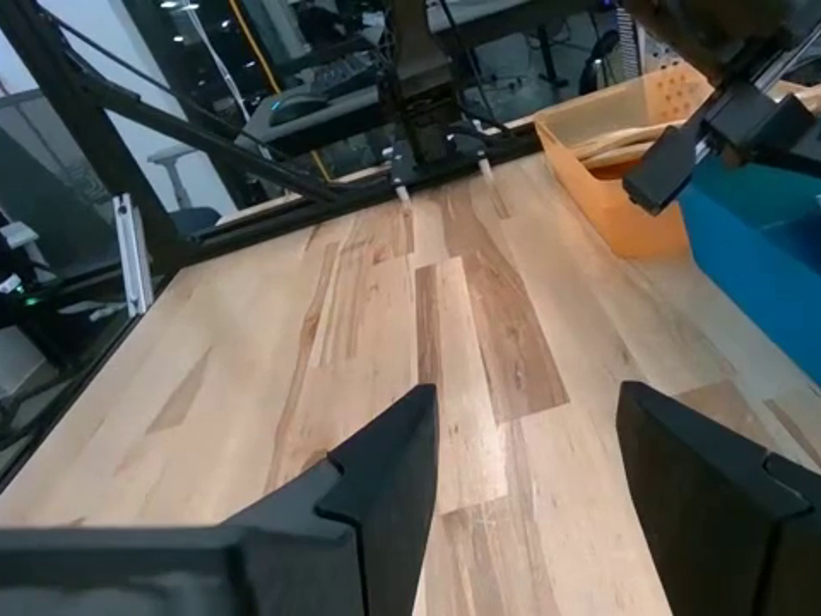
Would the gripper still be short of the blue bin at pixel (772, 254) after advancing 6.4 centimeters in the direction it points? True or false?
True.
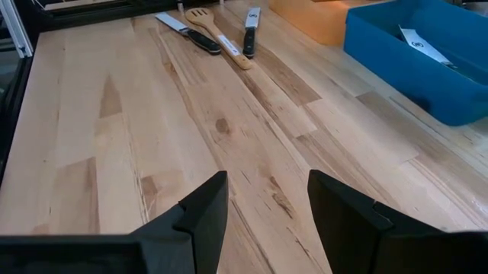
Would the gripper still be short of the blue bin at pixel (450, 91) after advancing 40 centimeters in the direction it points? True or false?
False.
